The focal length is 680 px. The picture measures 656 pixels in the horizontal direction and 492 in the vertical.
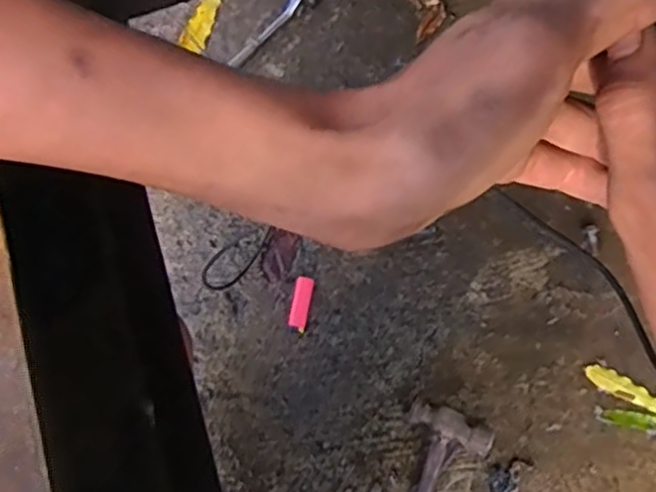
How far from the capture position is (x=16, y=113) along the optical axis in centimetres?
19.2

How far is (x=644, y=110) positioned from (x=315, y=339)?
2.382ft

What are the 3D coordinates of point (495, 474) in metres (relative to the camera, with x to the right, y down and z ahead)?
(0.211, 0.288, 0.843)

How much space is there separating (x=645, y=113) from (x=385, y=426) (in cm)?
72.2

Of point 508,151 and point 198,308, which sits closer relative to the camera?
point 508,151

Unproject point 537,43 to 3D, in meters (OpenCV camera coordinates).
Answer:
(0.054, -0.052, 0.171)

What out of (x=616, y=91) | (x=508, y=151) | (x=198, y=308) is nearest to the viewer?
(x=508, y=151)

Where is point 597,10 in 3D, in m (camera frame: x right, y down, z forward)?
(0.072, -0.063, 0.178)

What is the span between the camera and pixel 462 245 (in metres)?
0.916

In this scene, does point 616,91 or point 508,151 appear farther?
point 616,91

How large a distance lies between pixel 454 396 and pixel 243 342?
284 millimetres

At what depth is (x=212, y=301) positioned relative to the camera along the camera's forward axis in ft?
3.014

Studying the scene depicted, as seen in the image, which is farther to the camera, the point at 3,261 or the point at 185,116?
the point at 3,261

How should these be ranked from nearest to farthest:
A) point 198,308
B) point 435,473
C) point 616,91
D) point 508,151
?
point 508,151 < point 616,91 < point 435,473 < point 198,308

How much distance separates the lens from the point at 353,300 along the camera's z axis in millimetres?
904

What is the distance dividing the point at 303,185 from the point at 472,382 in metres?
0.732

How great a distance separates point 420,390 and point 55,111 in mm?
745

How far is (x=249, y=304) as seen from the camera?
916 mm

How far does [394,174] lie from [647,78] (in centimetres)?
8.7

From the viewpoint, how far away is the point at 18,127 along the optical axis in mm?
195

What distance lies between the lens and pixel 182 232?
94.1 cm

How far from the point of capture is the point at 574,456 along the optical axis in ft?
2.765

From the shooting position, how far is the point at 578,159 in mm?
246
